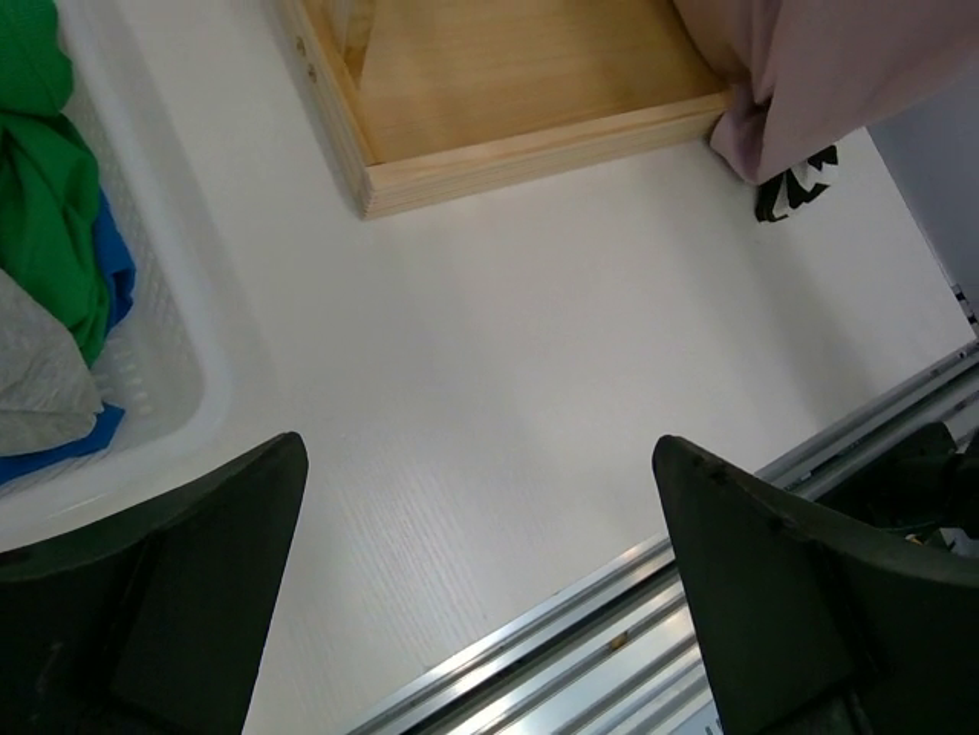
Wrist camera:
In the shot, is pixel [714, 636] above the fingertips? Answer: no
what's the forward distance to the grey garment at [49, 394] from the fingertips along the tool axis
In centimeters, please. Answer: 9.6
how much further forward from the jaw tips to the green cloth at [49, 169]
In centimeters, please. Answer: 19.4
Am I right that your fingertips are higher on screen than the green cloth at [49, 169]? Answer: no
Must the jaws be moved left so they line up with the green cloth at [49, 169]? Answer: yes
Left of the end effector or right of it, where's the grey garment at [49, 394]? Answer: left
